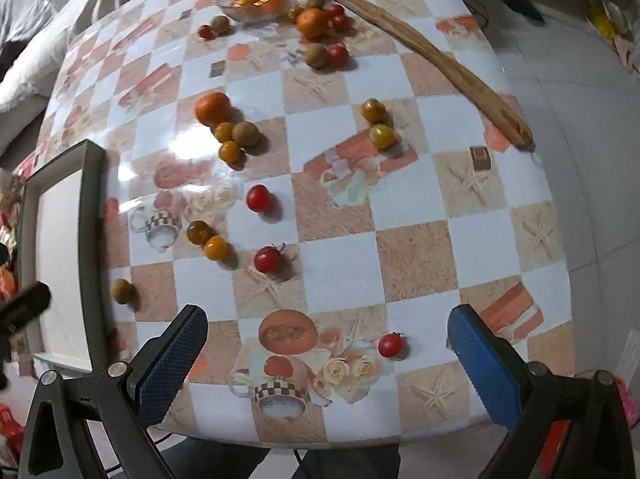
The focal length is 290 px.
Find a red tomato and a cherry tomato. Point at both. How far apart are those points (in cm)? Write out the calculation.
Red tomato: pixel (267, 260), depth ~ 23.2 cm
Cherry tomato: pixel (259, 197), depth ~ 24.0 cm
Difference in the image plane ~ 5.4 cm
Depth difference = 24.0 - 23.2 = 0.8 cm
Distance = sqrt(difference in the image plane**2 + depth difference**2) = sqrt(5.4**2 + 0.8**2) = 5.5 cm
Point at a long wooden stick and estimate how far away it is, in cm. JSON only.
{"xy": [495, 109], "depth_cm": 23.8}
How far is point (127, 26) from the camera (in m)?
0.342
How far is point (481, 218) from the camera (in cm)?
23.5
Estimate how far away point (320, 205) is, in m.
0.253
